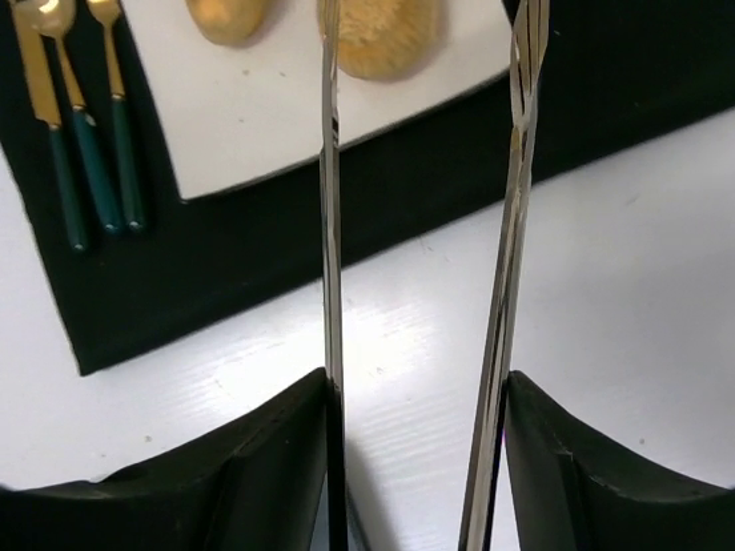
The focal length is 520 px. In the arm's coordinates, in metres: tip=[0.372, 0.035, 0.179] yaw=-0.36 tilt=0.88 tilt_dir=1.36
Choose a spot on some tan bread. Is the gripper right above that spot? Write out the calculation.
Tan bread: at (386, 33)
Spot straight below the gripper: (477, 347)
Gap right in the image ≈ -0.041 m
Gap up in the image ≈ 0.160 m
Image right, in the arm's axes = (cos(yaw), sin(yaw)) = (cos(-0.36), sin(-0.36)) = (0.936, -0.352)
Image up, in the arm's axes = (-sin(yaw), cos(yaw)) = (0.352, 0.936)
Move = gap right · image right + gap up · image up = -0.041 · (0.936, -0.352) + 0.160 · (0.352, 0.936) = (0.018, 0.164) m
Target = tip + move = (0.372, 0.035) + (0.018, 0.164) = (0.390, 0.199) m
Distance to move = √(0.018² + 0.164²) = 0.165 m
Lined up (within 0.02 m)? 0.165 ≥ 0.02, so no
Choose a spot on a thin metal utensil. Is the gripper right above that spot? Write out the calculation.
Thin metal utensil: at (525, 125)
Spot straight below the gripper: (477, 347)
Gap right in the image ≈ 0.027 m
Gap up in the image ≈ 0.121 m
Image right, in the arm's axes = (cos(yaw), sin(yaw)) = (cos(-0.36), sin(-0.36)) = (0.936, -0.352)
Image up, in the arm's axes = (-sin(yaw), cos(yaw)) = (0.352, 0.936)
Move = gap right · image right + gap up · image up = 0.027 · (0.936, -0.352) + 0.121 · (0.352, 0.936) = (0.068, 0.104) m
Target = tip + move = (0.372, 0.035) + (0.068, 0.104) = (0.440, 0.139) m
Distance to move = √(0.068² + 0.104²) = 0.124 m
Lined up (within 0.02 m)? 0.124 ≥ 0.02, so no
